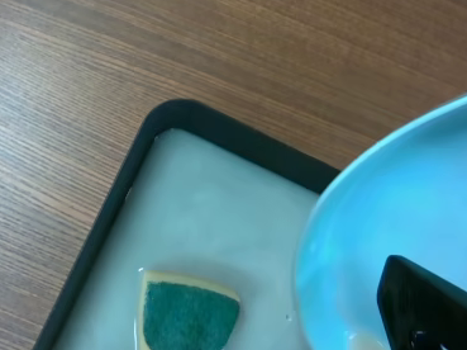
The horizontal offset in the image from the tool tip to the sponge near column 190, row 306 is 9 mm right.
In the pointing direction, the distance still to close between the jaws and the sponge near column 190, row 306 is 89 mm.
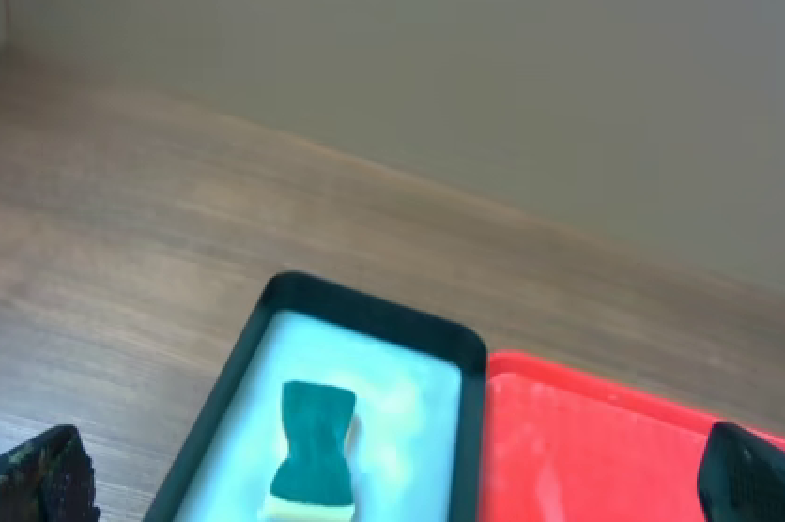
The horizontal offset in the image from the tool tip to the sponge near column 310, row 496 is 53 mm left.
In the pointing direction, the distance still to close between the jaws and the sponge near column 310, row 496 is 196 mm.
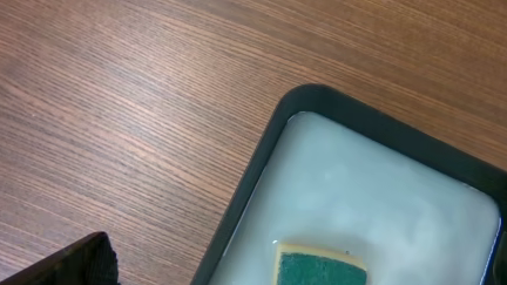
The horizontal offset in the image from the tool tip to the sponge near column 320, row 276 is 9 mm right.
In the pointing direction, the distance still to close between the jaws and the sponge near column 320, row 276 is 89 mm.
